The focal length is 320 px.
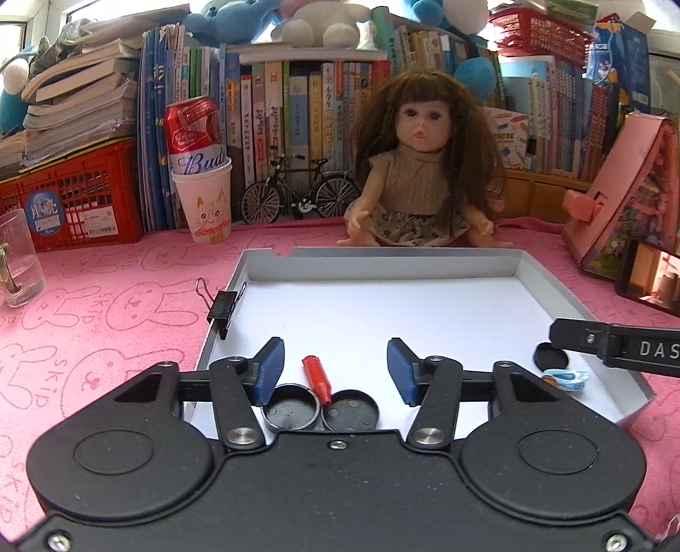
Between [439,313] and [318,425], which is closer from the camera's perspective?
[318,425]

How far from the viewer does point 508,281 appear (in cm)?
31.8

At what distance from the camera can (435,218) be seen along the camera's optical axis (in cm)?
38.7

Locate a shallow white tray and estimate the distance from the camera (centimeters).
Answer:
(383, 259), 30.8 centimeters

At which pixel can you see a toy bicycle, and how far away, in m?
[300,191], 0.451 m

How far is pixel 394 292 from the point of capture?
11.72 inches

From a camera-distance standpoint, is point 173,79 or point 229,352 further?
point 173,79

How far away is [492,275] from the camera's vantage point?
325 mm

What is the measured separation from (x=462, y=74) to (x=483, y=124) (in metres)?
0.15

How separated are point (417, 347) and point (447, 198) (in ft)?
0.71

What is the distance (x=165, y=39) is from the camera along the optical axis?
0.950 ft

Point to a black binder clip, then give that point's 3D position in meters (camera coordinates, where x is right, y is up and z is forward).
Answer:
[223,304], at (-0.082, -0.026, 0.216)

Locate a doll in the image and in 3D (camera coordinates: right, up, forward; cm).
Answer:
[421,178], at (10.2, 10.9, 37.0)

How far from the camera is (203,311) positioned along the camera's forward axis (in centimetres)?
26.6

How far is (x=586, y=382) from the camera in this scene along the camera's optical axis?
187 millimetres

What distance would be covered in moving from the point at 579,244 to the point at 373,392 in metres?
0.37

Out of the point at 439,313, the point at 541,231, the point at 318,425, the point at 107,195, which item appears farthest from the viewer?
the point at 541,231

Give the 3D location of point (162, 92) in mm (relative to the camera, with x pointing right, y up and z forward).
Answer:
(-232, 231, 324)

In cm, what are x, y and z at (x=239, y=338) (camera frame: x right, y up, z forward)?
(-7.6, -5.4, 23.0)

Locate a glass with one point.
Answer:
(17, 259)

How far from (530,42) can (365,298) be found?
0.56m

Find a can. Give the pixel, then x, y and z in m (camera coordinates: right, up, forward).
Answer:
(193,134), at (-0.163, 0.149, 0.308)

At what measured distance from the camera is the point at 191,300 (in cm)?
27.8
